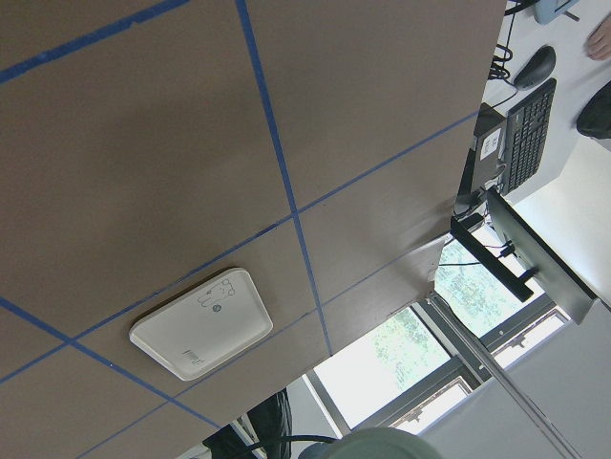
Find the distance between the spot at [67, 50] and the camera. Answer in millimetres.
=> about 386 mm
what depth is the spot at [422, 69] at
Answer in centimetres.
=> about 65.2 cm
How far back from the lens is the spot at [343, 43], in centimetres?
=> about 54.1 cm
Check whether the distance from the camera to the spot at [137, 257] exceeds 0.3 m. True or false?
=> true
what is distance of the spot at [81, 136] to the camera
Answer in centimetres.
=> about 45.0 cm
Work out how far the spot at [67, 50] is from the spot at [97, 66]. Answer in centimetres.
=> about 2.9 cm
